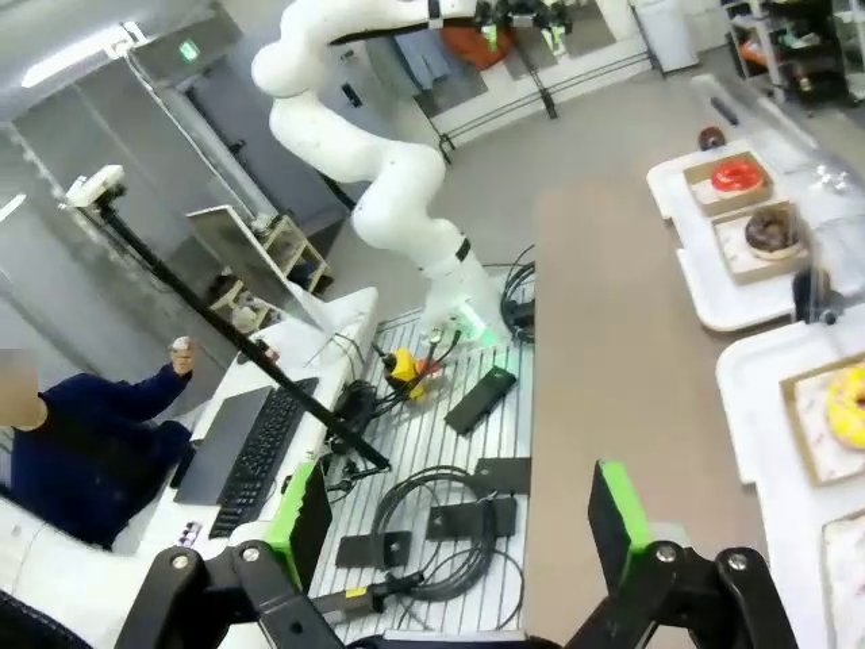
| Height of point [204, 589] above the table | 42.5 cm. |
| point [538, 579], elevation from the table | 0.0 cm. |
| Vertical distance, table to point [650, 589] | 38.4 cm. |
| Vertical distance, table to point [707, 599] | 37.2 cm. |
